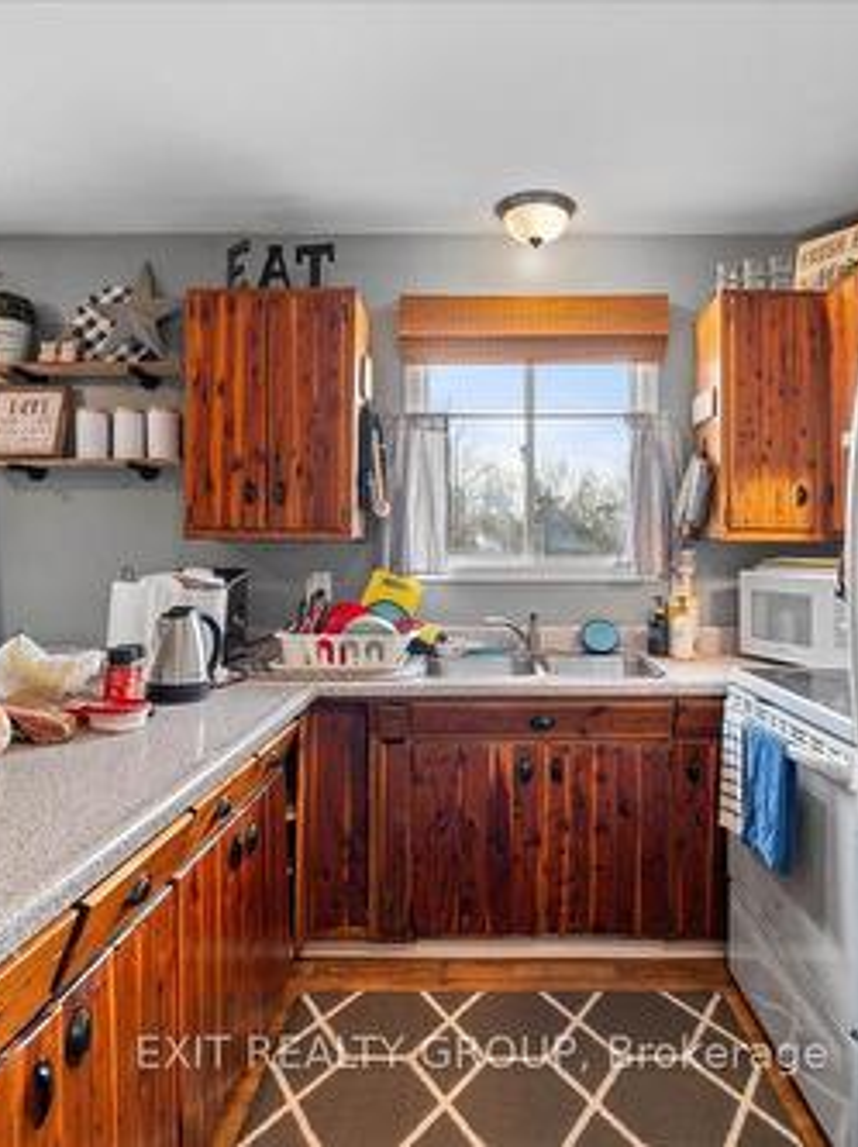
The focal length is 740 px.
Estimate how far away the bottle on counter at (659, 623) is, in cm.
282.0
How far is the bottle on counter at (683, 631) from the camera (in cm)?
276.2
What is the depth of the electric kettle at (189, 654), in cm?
181.6
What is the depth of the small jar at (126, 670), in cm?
158.8
